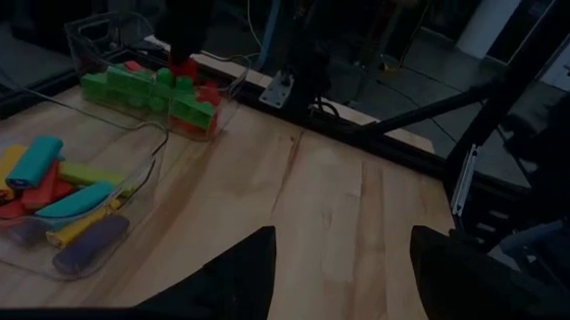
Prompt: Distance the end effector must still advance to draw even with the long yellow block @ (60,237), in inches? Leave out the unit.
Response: 7.9

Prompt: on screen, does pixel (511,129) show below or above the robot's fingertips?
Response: above

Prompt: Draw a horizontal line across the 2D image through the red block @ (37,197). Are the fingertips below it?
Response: yes

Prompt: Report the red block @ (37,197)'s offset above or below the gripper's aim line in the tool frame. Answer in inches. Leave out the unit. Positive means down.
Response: 2.9

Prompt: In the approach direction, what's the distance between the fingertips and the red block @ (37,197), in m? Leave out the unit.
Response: 0.224

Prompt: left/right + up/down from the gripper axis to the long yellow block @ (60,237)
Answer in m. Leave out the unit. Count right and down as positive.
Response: -0.276, 0.109

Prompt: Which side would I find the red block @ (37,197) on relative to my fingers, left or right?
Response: left

